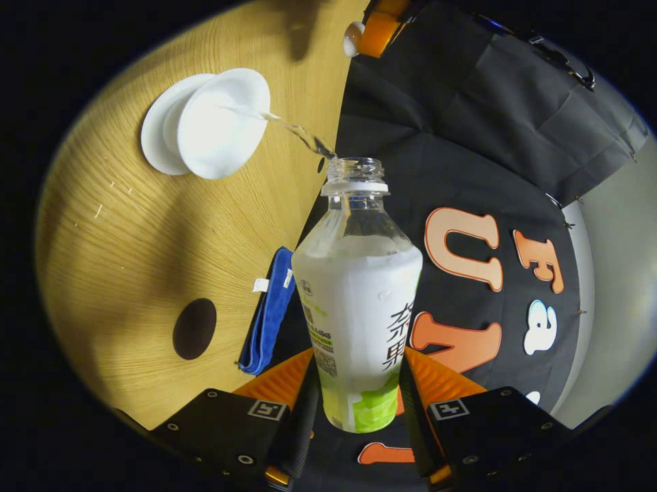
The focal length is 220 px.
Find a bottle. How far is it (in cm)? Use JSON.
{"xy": [356, 260], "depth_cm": 7.8}
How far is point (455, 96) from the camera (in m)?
0.596
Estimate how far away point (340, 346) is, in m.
0.089
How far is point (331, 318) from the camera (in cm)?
8.5
